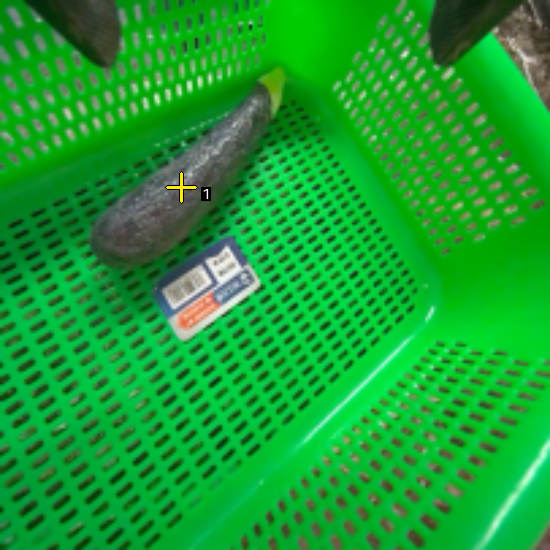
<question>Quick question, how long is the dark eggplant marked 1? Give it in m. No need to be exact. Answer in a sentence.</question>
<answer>In the real world, the longest dimension of the dark eggplant marked 1 is about 0.13 meters.</answer>
